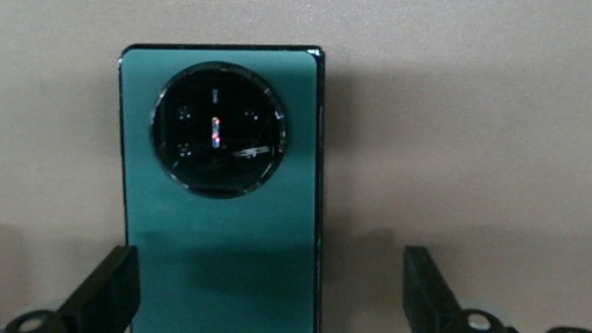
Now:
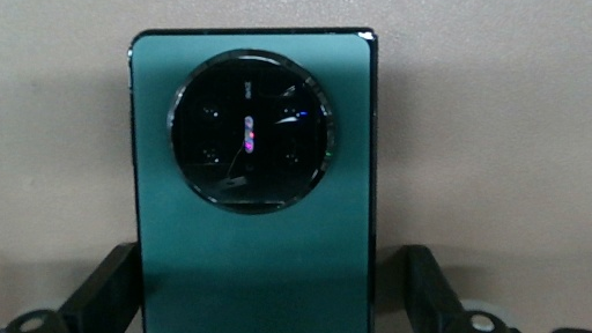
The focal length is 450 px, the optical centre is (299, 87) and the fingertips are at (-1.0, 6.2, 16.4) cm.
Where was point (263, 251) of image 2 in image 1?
[227, 229]
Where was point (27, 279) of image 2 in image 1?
[35, 249]
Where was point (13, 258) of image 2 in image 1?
[23, 231]
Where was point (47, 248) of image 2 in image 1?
[52, 223]
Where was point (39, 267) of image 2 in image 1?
[46, 240]
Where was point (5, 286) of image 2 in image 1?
[17, 254]
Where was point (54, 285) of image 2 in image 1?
[58, 254]
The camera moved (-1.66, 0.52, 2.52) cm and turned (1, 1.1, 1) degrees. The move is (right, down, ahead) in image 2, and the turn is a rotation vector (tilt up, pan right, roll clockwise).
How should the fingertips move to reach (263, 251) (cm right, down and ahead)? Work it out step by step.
In image 1: (227, 229)
Lens distortion: small
Corrected for the turn = (227, 229) rotated by (-1, -1.1, -1) degrees = (220, 239)
Disparity in x = 220 - 263 = -43 px
Pixels from centre = 220 - 299 = -79 px
Depth = (focal length * move right - pixels from centre * move ahead) / disparity = (450 * (-1.66) - (-79) * 2.52) / (-43) = (-747 - (-199.08)) / (-43) = -547.92 / (-43) = 12.7 cm
Right of the camera = (x - centre x) * depth / focal length = (263 - 299) * 12.7 / 450 = -1.0 cm
Down from the camera = (y - centre y) * depth / focal length = (251 - 87) * 12.7 / 450 = 4.6 cm
Offset = (right, down, depth) - fingertips = (-1.0, 4.6, 12.7) - (-1.0, 6.2, 16.4) = (0.0, -1.6, -3.7) cm
Between the fingers? no
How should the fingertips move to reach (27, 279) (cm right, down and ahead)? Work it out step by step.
In image 1: (35, 249)
Lens distortion: small
Corrected for the turn = (35, 249) rotated by (-1, -1.1, -1) degrees = (24, 265)
Disparity in y = 265 - 279 = -14 px
Pixels from centre = 265 - 87 = 178 px
Depth = (focal length * move down - pixels from centre * move ahead) / disparity = (450 * 0.52 - 178 * 2.52) / (-14) = (234 - 448.56) / (-14) = -214.56 / (-14) = 15.3 cm
Right of the camera ~ -9.4 cm
Down from the camera ~ 6.7 cm
Offset = (right, down, depth) - fingertips = (-9.4, 6.7, 15.3) - (-1.0, 6.2, 16.4) = (-8.4, 0.5, -1.1) cm
Between the fingers? no
